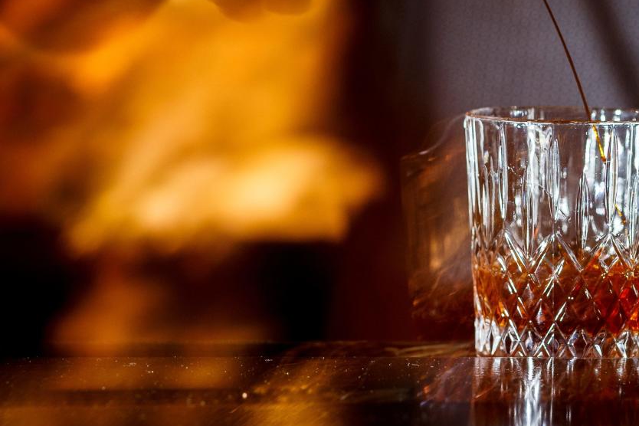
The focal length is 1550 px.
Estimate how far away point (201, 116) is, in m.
0.735
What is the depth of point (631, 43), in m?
0.719
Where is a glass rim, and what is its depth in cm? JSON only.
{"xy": [572, 115], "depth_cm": 67.4}
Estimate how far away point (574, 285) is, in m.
0.588
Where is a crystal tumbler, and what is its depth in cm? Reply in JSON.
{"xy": [575, 231], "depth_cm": 58.4}
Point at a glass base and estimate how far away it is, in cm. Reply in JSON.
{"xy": [572, 342], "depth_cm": 59.4}
